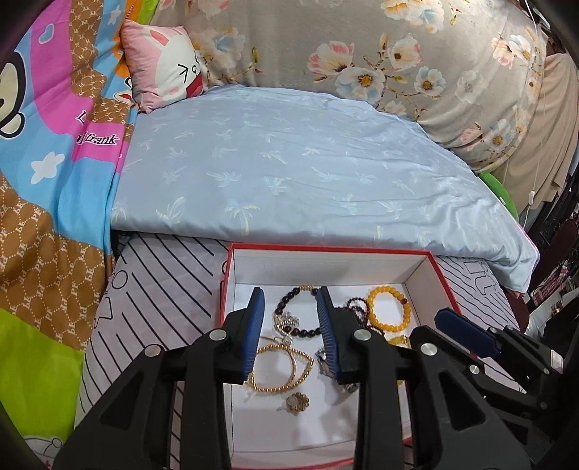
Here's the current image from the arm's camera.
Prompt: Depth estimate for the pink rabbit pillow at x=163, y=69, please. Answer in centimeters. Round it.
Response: Roughly 46 centimeters.

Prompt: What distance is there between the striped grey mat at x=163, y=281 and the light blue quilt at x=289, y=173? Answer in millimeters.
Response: About 245 millimeters, straight-line.

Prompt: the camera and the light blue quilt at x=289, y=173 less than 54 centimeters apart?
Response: yes

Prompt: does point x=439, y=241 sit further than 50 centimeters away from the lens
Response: no

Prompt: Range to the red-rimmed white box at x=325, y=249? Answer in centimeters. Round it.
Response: It's roughly 21 centimeters from the lens.

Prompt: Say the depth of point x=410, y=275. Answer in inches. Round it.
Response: I'd say 10 inches.

